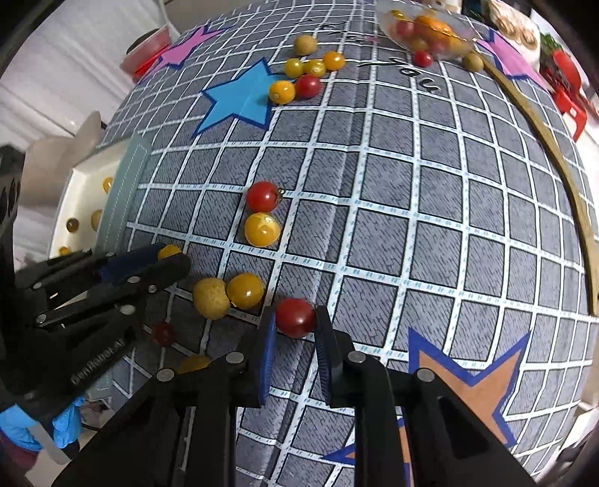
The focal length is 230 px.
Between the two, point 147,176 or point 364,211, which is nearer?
point 364,211

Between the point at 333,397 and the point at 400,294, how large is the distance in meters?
0.083

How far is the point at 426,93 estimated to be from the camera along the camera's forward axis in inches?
5.70

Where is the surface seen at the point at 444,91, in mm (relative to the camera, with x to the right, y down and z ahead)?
(143, -156, 141)

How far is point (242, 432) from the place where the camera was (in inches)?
5.01

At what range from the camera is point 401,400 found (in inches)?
2.38

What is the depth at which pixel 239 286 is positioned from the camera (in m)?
0.133

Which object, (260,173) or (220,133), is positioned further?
(220,133)

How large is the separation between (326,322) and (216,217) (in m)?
0.115

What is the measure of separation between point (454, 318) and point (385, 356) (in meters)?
0.050

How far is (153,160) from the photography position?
0.673 feet

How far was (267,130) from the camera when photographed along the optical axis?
0.172m

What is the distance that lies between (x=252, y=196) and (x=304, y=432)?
159mm

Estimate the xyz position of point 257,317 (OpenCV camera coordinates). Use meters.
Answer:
(-0.023, 0.039, 0.143)

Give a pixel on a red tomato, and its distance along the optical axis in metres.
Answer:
[295,317], 0.112 metres

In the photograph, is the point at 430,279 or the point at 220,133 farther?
the point at 220,133

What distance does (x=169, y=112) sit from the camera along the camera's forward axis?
8.77 inches

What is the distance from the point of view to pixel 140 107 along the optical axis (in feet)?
0.847
